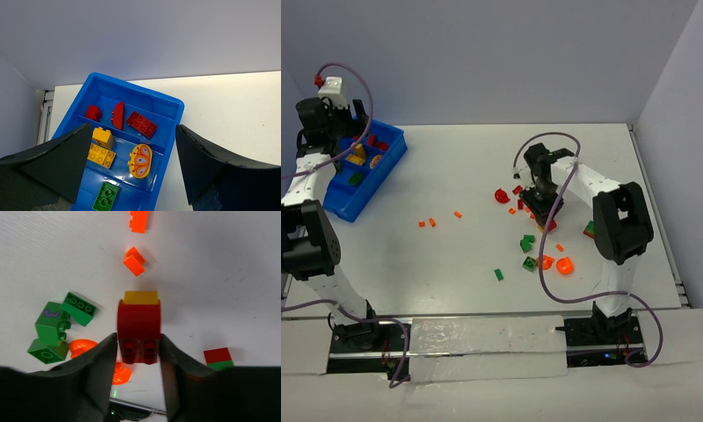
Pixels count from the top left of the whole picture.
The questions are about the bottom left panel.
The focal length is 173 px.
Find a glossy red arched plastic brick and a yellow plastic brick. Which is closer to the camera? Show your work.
Glossy red arched plastic brick: pixel (138, 323), depth ≈ 12.2 cm
Yellow plastic brick: pixel (140, 297), depth ≈ 15.4 cm
Compare the depths: 12.2 < 15.4
Closer: glossy red arched plastic brick
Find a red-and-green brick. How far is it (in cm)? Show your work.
Location: (218, 358)
Edges: (206, 362), (230, 355)
Size in the image = √((230 − 206)² + (362 − 355)²) = 25 px
Physical size ≈ 3.1 cm
Distance from the camera = focal length × physical size ÷ size in the image = 173 × 3.1 ÷ 25 = 21.5 cm
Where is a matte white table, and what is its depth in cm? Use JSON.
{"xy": [219, 277], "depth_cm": 15.4}
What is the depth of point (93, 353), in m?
0.096
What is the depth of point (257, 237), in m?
0.128
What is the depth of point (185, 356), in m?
0.092
